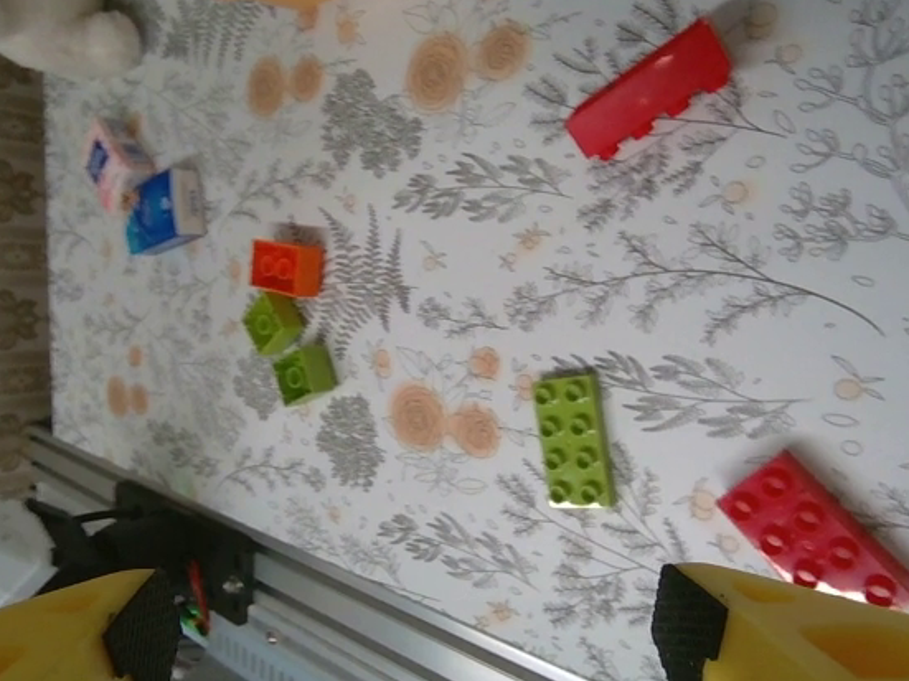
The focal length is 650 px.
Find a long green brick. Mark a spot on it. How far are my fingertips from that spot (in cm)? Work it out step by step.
Where the fingertips would meet: pixel (417, 596), depth ≈ 9.3 cm
Long green brick: pixel (573, 437), depth ≈ 30.8 cm
Forward = object depth - fingertip depth = 30.8 - 9.3 = 21.5 cm
Right of the fingertips ≈ 7.7 cm
Down from the fingertips ≈ 0.6 cm
Total distance = √(forward² + right² + down²) = √(21.5² + 7.7² + 0.6²) = 22.8 cm
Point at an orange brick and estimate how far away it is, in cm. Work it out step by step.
Position in the image: (286, 267)
Edge pixels: (284, 295), (289, 242)
Apparent size = √((289 - 284)² + (295 - 242)²) = 53 px
Real size ≈ 3.4 cm
Distance = focal length × real size / apparent size = 650 × 3.4 / 53 = 41.7 cm
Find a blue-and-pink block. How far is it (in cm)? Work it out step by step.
Position in the image: (149, 203)
Edge pixels: (155, 175), (173, 247)
Apparent size = √((173 - 155)² + (247 - 175)²) = 74 px
Real size ≈ 5.6 cm
Distance = focal length × real size / apparent size = 650 × 5.6 / 74 = 49.2 cm
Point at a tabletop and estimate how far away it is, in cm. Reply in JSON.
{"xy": [800, 286], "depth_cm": 25.3}
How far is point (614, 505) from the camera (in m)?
0.31
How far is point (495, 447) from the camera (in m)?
0.35
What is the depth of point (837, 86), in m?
0.24
